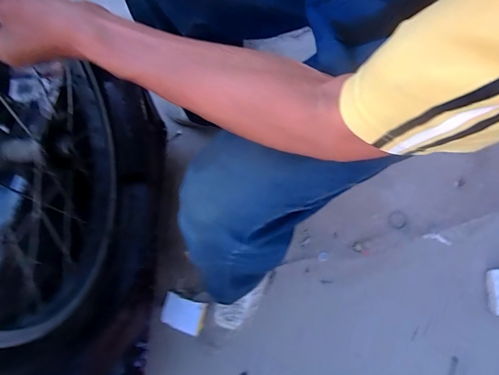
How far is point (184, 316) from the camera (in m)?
0.778
